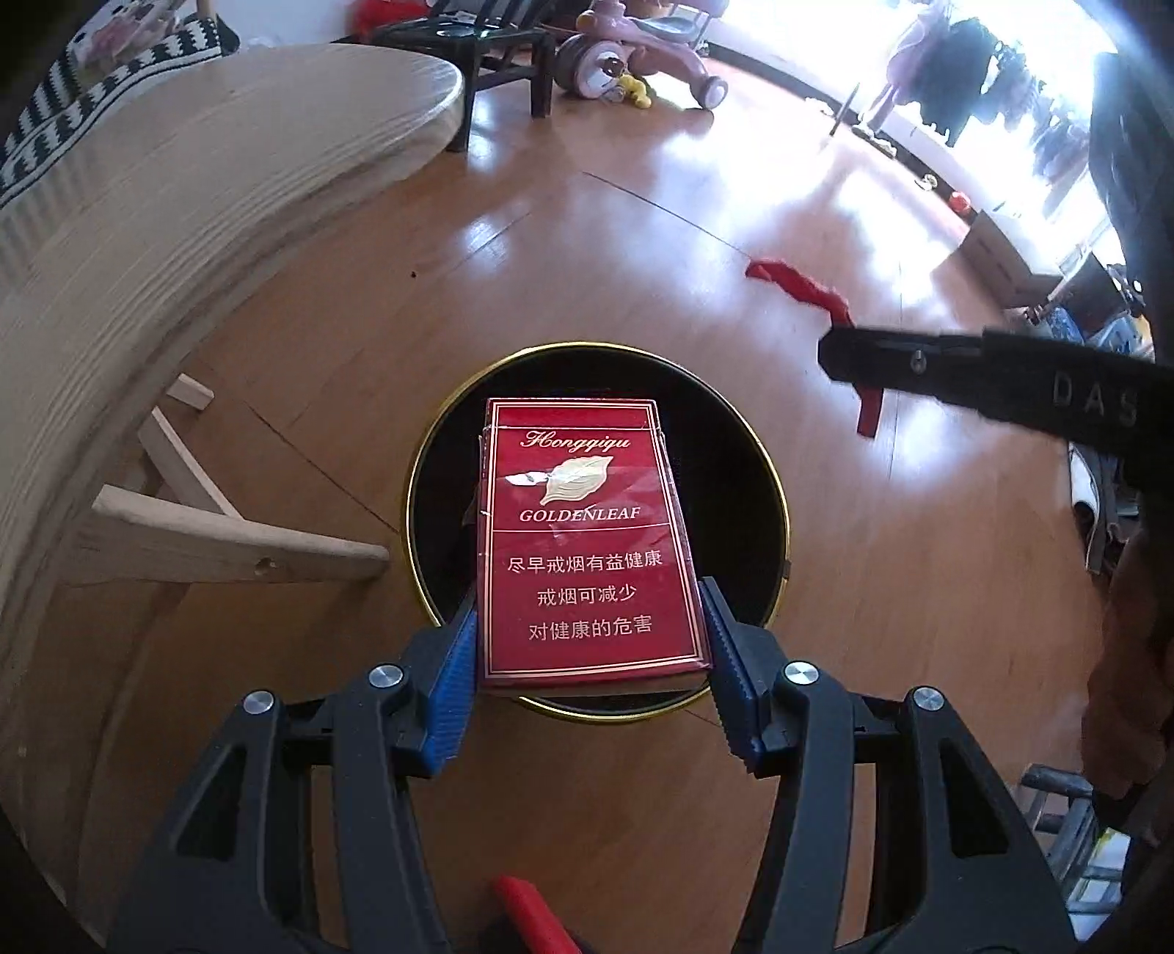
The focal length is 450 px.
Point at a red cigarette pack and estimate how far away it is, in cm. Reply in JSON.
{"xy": [588, 601], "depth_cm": 10.6}
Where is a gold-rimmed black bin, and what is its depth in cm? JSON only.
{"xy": [723, 472], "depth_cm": 34.9}
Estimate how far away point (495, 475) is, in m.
0.13
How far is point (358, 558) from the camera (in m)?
0.39
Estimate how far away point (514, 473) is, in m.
0.13
